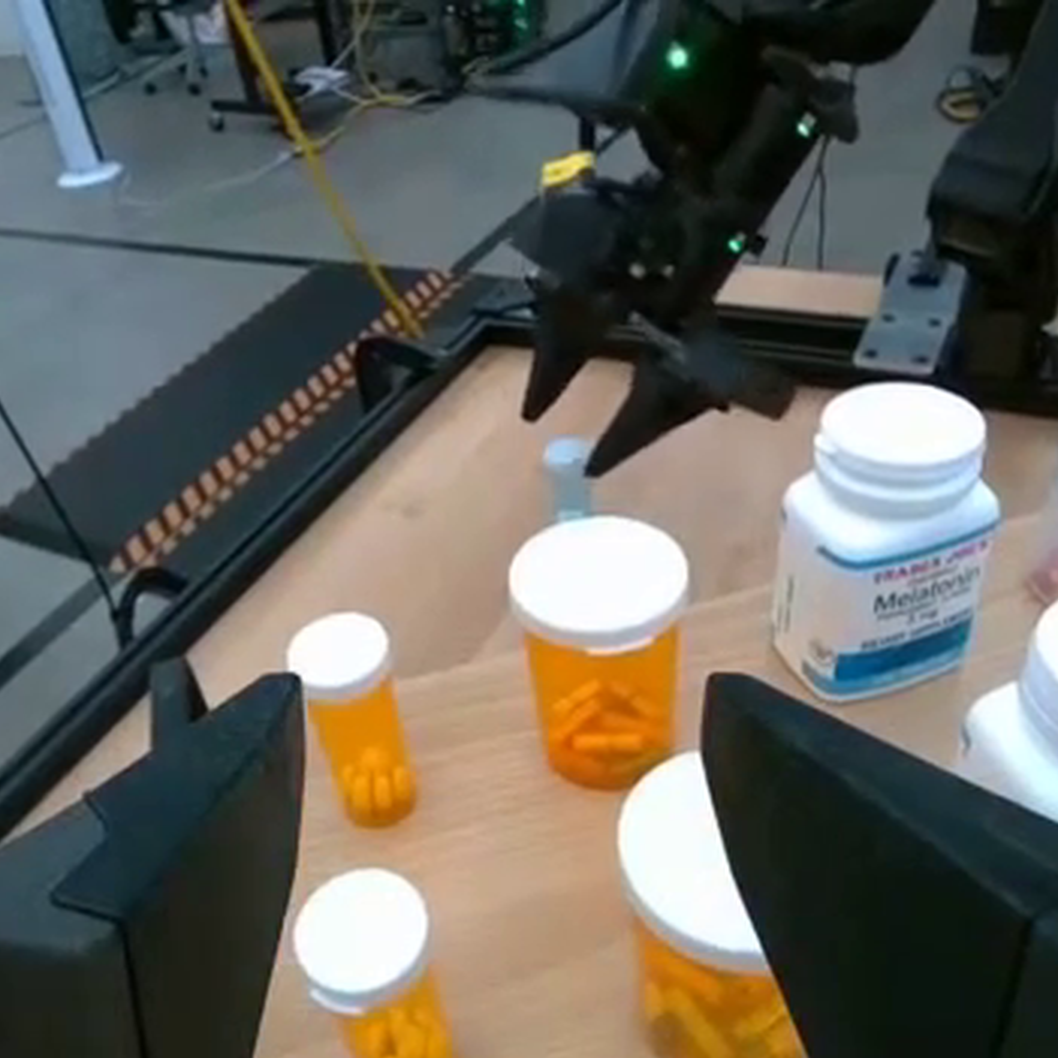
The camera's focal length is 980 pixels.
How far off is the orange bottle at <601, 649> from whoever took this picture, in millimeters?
239
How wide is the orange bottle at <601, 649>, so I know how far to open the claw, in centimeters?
3.8
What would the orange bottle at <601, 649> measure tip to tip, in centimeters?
7.8
